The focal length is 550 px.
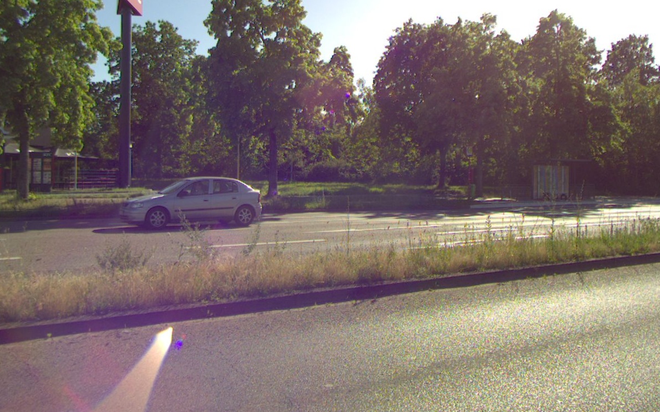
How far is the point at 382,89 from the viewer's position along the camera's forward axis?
146 feet

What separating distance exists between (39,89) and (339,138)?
3731 centimetres

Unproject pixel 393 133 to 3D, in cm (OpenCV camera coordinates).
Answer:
(501, -555, 4351)

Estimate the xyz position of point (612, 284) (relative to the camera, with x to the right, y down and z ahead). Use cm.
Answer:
(372, 98, 759)

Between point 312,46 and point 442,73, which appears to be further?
point 442,73

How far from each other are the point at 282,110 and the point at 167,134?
102 feet

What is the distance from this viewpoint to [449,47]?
125ft

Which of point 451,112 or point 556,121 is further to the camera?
point 556,121

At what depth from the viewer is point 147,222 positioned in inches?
610

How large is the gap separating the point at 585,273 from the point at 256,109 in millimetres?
22493

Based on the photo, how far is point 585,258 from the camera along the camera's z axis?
9032mm

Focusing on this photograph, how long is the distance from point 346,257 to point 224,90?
21.3 meters

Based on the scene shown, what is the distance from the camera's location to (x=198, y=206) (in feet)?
50.2

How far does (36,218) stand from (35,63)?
21.1 feet

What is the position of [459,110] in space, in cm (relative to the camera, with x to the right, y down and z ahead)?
(808, -577, 3455)

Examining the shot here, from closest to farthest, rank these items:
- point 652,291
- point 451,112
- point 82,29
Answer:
point 652,291
point 82,29
point 451,112

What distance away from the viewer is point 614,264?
9.18 m

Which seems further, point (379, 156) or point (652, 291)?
point (379, 156)

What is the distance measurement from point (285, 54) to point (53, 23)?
1081cm

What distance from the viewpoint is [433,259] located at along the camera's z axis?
7579 mm

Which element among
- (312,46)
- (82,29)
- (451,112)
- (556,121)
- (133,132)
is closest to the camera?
(82,29)

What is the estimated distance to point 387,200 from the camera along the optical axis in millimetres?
27227

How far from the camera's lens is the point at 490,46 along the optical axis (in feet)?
124
